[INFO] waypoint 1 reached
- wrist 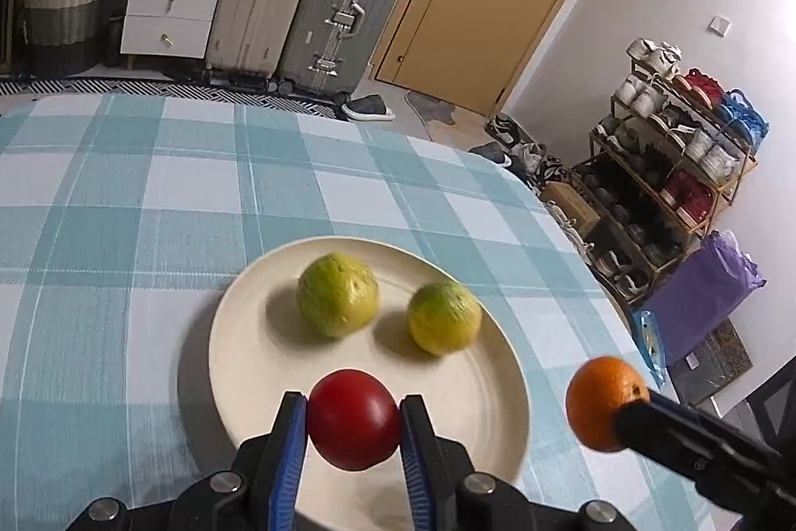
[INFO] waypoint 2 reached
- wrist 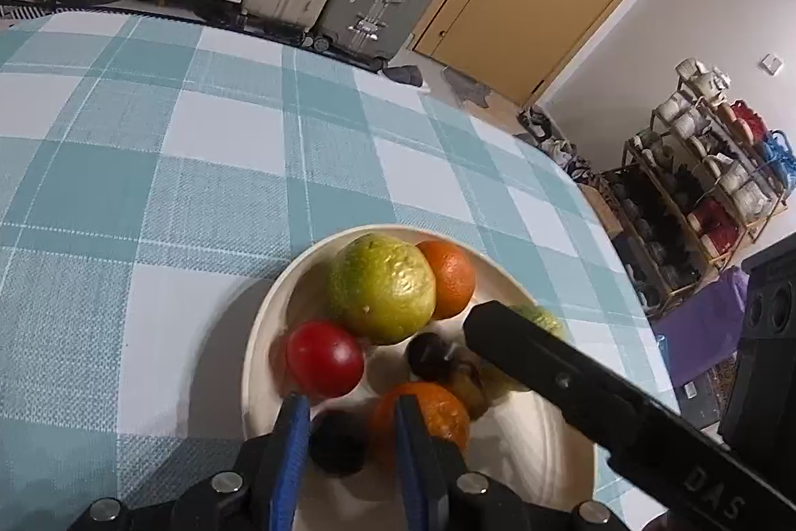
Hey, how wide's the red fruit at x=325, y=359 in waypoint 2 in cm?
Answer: 3.0 cm.
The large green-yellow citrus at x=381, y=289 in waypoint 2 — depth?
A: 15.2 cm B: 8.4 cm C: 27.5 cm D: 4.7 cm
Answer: A
